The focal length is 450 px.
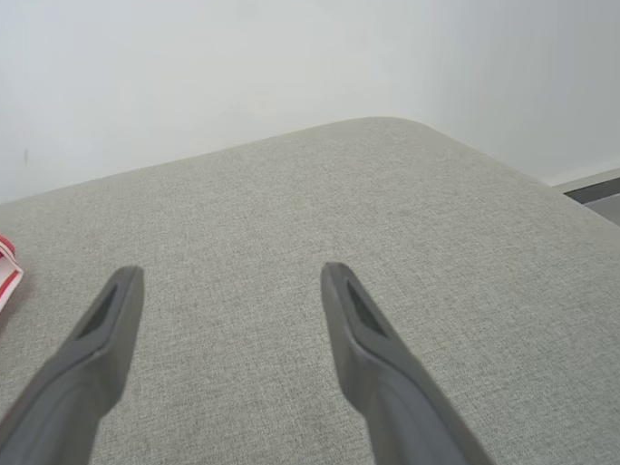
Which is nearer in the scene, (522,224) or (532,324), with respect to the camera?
(532,324)

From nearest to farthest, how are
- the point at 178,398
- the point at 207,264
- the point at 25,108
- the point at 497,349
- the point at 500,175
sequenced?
the point at 178,398, the point at 497,349, the point at 207,264, the point at 500,175, the point at 25,108

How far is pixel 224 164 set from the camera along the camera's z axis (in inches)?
17.30

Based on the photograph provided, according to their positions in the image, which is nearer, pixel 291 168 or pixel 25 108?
pixel 291 168

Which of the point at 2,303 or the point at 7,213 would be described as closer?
the point at 2,303

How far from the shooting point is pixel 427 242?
0.302 meters

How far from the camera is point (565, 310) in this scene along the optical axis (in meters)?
0.249

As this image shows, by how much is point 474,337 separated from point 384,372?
0.170m

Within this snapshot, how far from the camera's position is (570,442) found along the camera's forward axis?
18.8 cm

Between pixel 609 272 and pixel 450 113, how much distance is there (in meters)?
0.511

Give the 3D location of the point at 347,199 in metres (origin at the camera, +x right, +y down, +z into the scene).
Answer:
(0.028, -0.025, 0.355)

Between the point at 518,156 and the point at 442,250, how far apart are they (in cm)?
60.9

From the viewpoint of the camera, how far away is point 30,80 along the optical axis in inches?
20.67

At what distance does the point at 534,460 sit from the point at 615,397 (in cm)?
5.2

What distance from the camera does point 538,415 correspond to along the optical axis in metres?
0.199

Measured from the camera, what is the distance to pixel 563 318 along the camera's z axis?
0.245 m

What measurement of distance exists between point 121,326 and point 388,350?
54mm

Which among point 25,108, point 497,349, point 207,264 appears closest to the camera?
point 497,349

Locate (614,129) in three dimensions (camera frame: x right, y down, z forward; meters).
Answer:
(0.534, -0.181, 0.864)

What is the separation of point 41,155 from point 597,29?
84.9cm

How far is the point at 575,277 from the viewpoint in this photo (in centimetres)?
27.2

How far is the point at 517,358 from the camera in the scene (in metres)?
0.224

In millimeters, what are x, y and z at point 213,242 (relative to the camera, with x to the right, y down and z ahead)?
(-69, 7, 310)
